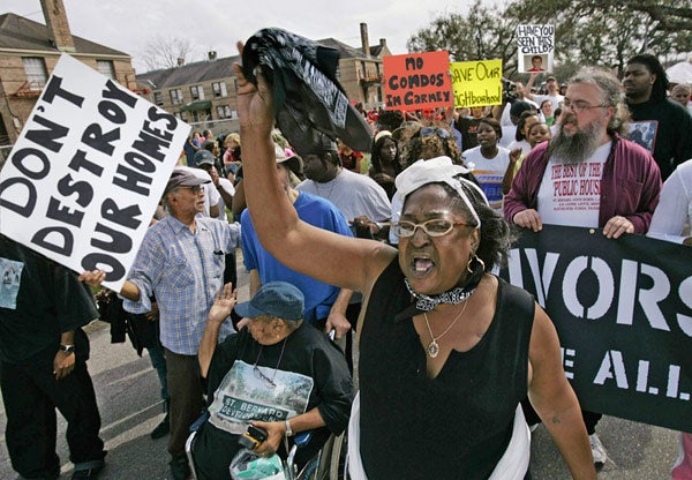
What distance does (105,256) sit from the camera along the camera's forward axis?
2.26m

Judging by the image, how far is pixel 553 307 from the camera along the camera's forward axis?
2.52 metres

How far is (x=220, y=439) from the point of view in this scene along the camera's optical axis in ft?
7.79

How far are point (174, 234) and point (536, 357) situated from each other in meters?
2.20

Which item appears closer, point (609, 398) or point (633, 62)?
point (609, 398)

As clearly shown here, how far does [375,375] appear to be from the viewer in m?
1.42

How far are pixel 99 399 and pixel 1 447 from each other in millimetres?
710

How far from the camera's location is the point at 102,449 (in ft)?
10.2

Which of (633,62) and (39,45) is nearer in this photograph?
(633,62)

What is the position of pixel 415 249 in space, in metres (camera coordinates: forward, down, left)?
(1.36, 0.03, -0.21)

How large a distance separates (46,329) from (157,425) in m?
1.22

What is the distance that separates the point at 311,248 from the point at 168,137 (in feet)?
4.95

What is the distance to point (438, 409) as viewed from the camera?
135 cm

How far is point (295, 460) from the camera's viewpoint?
2.38m

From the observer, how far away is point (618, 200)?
7.86 feet

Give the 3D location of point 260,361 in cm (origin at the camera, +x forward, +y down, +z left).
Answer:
(243, 65, 46)

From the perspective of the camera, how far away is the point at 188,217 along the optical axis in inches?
113

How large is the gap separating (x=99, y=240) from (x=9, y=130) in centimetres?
3587

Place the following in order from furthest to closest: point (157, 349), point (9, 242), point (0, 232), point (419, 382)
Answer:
1. point (157, 349)
2. point (9, 242)
3. point (0, 232)
4. point (419, 382)

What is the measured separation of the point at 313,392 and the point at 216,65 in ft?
206

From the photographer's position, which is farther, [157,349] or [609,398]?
[157,349]

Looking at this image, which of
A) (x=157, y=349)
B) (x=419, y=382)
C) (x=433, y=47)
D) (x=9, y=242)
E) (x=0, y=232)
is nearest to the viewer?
(x=419, y=382)

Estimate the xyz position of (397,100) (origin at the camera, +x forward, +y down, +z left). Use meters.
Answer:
(7.07, -2.16, -0.80)
